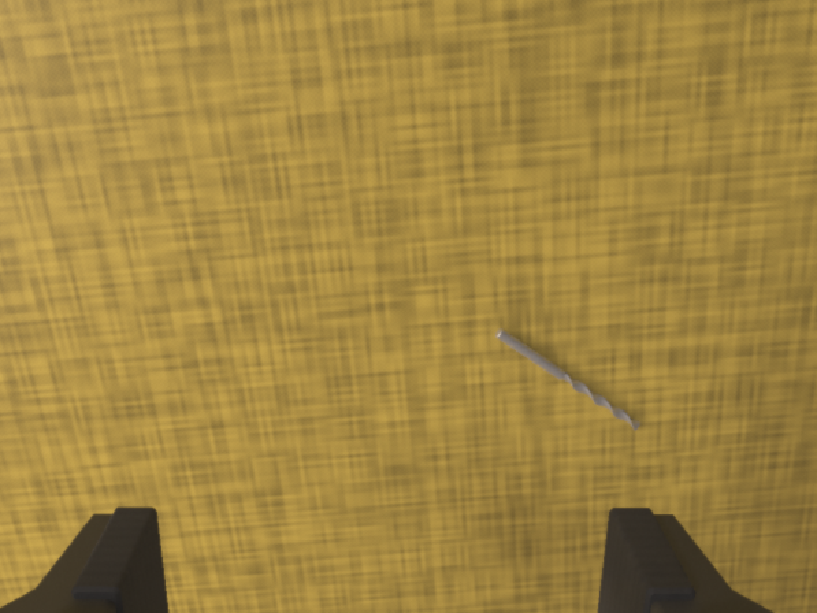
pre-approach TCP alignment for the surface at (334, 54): 12 mm left, 69 mm up.
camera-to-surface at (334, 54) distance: 188 mm.
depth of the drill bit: 216 mm.
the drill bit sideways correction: 51 mm right.
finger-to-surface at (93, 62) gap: 142 mm.
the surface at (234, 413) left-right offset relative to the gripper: 43 mm left.
